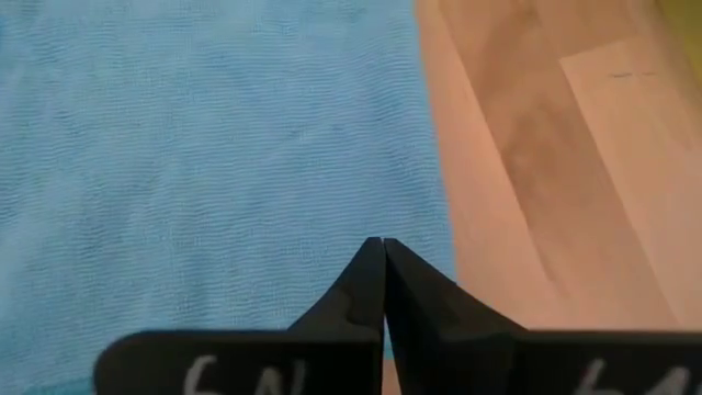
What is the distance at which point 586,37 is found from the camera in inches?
6.92

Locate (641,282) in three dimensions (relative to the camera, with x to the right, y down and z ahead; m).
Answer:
(0.128, 0.038, 0.156)

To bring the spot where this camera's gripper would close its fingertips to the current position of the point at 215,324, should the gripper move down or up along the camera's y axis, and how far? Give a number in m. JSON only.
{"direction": "down", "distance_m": 0.034}

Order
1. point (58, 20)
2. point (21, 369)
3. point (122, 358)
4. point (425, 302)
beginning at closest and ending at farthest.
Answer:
1. point (122, 358)
2. point (425, 302)
3. point (21, 369)
4. point (58, 20)

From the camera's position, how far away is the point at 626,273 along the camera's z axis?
15.6cm

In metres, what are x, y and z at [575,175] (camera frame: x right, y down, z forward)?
(0.104, -0.010, 0.163)

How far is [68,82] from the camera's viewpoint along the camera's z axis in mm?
161

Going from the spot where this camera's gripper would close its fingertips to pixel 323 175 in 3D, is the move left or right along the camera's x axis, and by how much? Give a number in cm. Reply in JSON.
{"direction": "left", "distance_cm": 2.3}

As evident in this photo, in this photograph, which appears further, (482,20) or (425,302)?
(482,20)

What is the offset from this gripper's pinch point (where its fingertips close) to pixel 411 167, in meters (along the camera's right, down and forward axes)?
(0.017, -0.032, 0.052)

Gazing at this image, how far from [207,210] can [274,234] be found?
0.031 m

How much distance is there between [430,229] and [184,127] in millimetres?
119

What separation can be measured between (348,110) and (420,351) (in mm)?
122

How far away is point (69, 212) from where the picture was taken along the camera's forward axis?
151 mm

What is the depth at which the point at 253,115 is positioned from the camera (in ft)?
0.532

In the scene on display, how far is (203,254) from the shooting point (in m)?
0.151

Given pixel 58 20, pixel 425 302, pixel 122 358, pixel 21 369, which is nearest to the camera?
pixel 122 358

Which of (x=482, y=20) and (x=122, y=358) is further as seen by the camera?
(x=482, y=20)

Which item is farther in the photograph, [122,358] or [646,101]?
[646,101]

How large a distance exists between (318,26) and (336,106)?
0.042 metres

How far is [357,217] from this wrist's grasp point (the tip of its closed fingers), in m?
0.048

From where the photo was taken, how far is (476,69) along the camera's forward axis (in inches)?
6.72

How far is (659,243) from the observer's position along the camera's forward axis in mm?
159

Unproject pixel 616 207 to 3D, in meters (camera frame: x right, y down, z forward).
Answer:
(0.122, 0.005, 0.161)

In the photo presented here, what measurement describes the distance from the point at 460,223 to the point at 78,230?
0.540ft

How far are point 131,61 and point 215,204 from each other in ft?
0.261

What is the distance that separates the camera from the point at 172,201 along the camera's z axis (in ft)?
0.505
